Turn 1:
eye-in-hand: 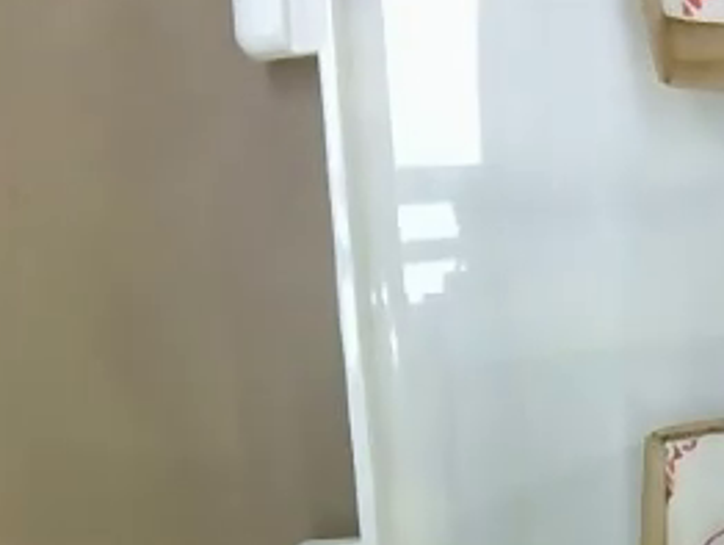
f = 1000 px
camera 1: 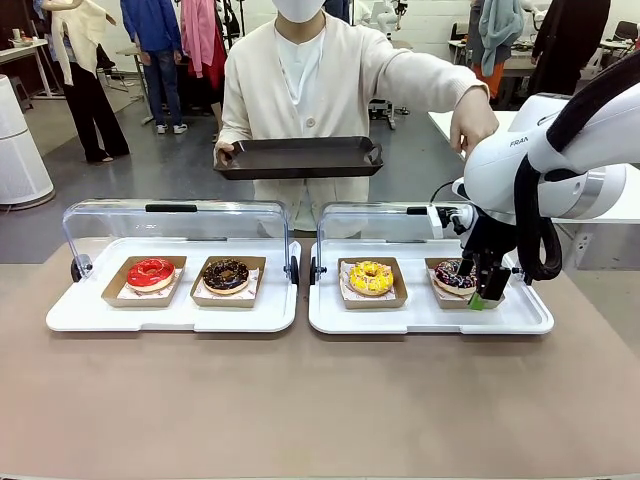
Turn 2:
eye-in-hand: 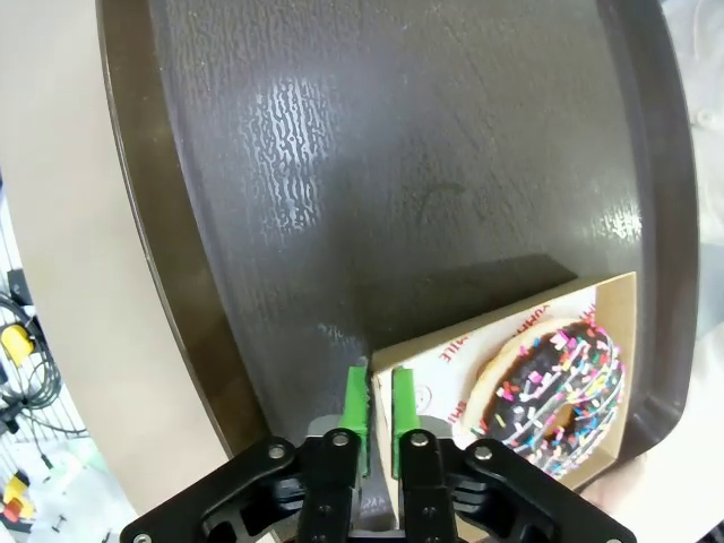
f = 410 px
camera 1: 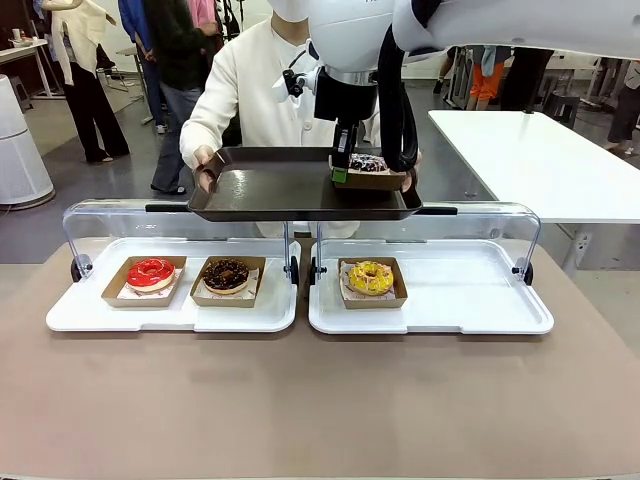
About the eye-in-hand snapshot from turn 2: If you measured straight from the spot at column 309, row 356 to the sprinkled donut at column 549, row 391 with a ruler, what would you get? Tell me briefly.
Somewhere around 11.7 cm.

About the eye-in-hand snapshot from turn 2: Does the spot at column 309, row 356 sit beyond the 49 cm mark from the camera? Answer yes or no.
no

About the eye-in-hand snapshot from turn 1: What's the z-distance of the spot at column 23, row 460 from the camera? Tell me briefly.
The spot at column 23, row 460 sits about 23.5 cm away.

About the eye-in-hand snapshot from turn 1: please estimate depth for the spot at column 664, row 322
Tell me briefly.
Its depth is about 20.6 cm.

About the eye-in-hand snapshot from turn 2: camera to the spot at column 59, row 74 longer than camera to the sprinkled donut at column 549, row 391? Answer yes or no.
yes

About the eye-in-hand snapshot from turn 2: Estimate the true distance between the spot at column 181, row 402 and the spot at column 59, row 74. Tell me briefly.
roughly 40.4 cm

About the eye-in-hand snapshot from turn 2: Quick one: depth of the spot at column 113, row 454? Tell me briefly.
That's 43.6 cm.

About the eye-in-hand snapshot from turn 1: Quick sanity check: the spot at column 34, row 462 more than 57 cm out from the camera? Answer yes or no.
no

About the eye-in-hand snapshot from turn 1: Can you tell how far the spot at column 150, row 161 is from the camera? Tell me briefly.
The camera is 22.4 cm from the spot at column 150, row 161.

